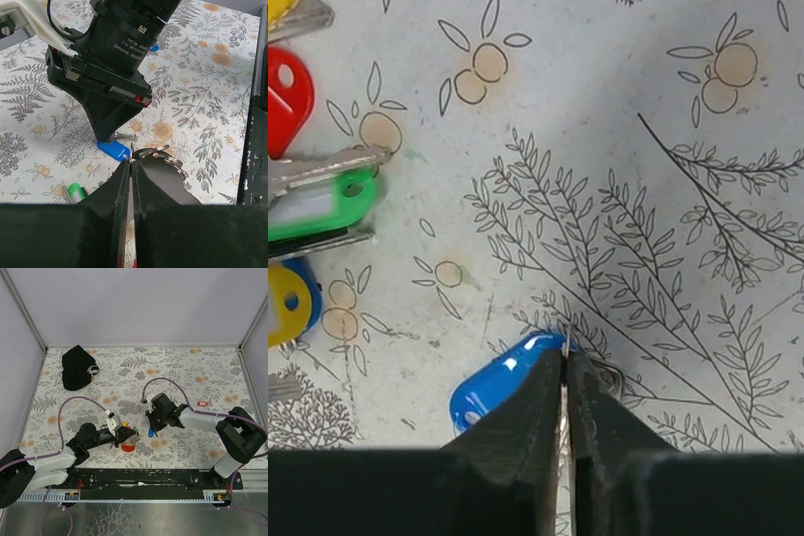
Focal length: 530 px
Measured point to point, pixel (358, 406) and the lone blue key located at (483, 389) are 5cm apart.
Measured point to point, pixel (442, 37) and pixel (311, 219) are 6cm apart.
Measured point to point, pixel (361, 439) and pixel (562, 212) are 10cm apart.
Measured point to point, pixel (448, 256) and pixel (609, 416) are 8cm apart.
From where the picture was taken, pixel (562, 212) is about 14cm away.
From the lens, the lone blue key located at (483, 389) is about 16cm away.
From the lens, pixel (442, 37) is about 14cm away.
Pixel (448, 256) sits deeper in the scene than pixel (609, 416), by 6cm.
